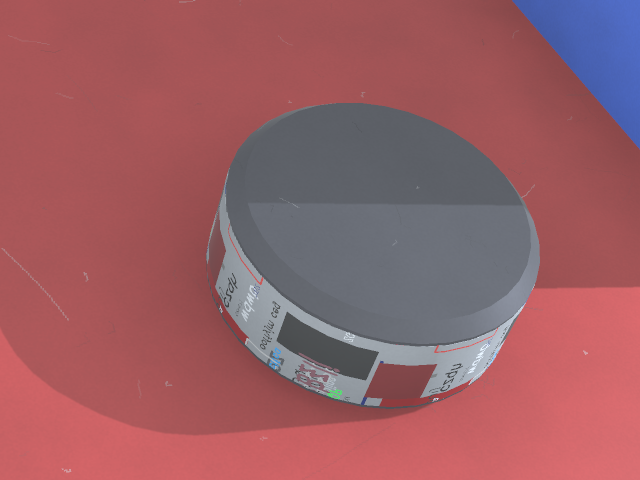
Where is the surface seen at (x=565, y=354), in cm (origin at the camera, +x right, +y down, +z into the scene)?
(6.9, 3.2, 38.4)

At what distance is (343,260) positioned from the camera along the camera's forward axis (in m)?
0.34

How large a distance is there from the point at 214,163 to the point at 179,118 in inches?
0.79

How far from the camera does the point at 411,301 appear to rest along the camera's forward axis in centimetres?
33.4

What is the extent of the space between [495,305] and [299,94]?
12.0 centimetres

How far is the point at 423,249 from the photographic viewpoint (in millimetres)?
347

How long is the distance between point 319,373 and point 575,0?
0.629ft

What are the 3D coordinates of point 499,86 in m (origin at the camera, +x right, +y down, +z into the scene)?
(0.060, -0.051, 0.460)

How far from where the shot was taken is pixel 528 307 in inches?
15.46

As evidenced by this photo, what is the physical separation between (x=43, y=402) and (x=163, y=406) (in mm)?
29

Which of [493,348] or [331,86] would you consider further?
[331,86]

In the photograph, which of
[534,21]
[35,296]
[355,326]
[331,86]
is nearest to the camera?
[355,326]

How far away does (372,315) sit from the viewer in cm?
32.8

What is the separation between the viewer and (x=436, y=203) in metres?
0.36

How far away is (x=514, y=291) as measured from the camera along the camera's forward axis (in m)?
0.35

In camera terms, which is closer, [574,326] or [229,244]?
[229,244]

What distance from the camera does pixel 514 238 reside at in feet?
1.18
